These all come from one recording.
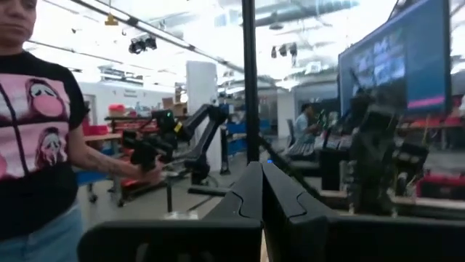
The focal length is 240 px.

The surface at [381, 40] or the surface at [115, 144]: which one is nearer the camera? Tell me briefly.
I'd say the surface at [381, 40].

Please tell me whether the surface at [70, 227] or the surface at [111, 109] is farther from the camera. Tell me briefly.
The surface at [111, 109], it's more distant.

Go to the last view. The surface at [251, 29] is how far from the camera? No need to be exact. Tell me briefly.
Depth: 78 centimeters.

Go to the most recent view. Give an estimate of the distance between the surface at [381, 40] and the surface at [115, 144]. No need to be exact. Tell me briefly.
They're about 301 centimeters apart.

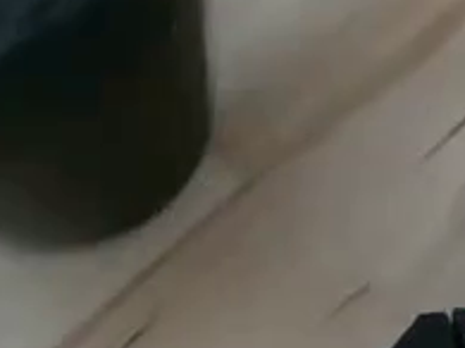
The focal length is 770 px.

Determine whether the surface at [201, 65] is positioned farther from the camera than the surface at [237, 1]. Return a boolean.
false

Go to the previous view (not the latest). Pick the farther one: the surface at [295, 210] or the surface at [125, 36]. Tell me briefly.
The surface at [125, 36].

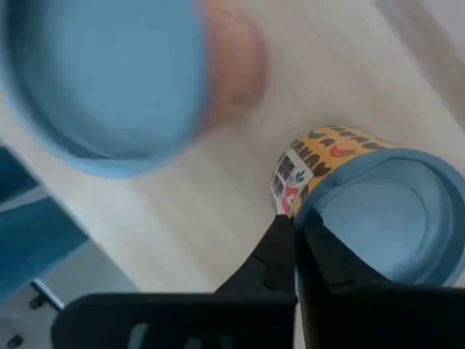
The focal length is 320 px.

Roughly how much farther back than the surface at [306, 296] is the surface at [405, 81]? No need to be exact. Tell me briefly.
The surface at [405, 81] is 9 centimeters farther back.

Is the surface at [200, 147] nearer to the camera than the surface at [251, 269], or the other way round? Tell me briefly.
The closer one is the surface at [251, 269].

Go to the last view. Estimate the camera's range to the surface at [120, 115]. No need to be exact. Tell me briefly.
About 10 centimeters from the camera.

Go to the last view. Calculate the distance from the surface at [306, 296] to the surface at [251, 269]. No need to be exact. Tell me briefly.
About 2 centimeters, straight-line.

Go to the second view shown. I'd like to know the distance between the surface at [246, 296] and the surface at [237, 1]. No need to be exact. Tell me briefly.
Around 10 centimeters, point to point.

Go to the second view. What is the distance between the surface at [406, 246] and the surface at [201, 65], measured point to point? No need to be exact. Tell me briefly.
Roughly 7 centimeters.

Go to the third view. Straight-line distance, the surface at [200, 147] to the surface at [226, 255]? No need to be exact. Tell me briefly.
Somewhere around 7 centimeters.

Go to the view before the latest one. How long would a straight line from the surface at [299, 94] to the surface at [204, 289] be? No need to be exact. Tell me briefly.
It comes to 6 centimeters.

